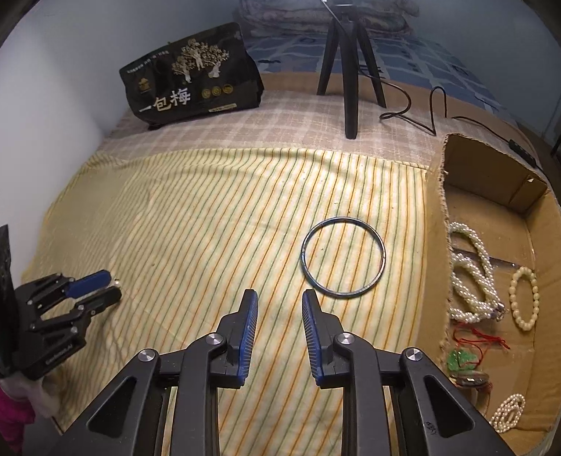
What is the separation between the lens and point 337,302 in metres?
0.158

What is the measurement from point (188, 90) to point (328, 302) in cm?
36.1

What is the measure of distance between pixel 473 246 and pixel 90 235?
1.483ft

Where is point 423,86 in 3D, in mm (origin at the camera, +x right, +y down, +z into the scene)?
(316, -318, 355)

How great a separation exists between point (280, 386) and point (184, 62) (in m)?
0.417

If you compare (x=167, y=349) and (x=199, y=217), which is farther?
(x=199, y=217)

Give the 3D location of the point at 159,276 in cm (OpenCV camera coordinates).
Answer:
(-11.7, 4.6, 19.2)

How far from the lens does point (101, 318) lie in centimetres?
17.5

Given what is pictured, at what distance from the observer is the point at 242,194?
0.736ft

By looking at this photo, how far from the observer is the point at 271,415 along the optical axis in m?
0.120

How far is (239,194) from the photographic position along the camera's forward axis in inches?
8.86

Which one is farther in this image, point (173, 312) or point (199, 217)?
point (199, 217)

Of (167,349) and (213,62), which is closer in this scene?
(167,349)

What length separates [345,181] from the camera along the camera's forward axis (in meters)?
0.213

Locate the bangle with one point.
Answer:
(343,257)

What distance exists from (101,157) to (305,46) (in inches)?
26.05

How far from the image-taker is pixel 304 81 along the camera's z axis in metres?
0.357

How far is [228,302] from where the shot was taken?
17.0 centimetres
